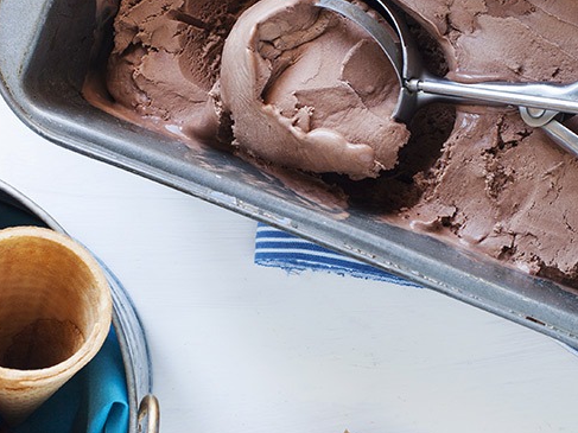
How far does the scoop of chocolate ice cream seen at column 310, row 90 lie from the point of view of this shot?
The scoop of chocolate ice cream seen at column 310, row 90 has a depth from the camera of 0.514 m.
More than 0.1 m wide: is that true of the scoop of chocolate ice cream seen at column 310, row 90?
No
